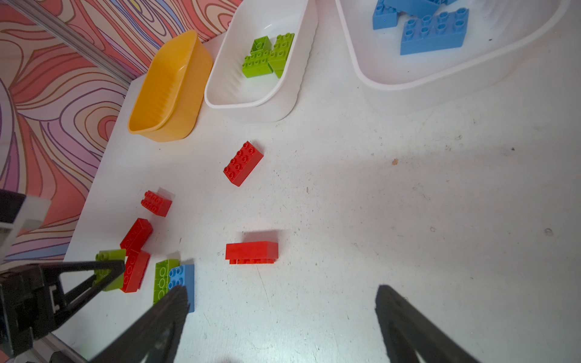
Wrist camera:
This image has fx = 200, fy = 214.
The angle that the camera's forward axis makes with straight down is 31°.
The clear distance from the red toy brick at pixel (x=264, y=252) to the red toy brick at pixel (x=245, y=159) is 9.0 centimeters.
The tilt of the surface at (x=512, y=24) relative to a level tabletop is 81°.
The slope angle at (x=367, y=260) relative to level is 0°.
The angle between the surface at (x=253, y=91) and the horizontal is 1°.
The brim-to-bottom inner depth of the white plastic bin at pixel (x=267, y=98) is 6.3 centimeters.
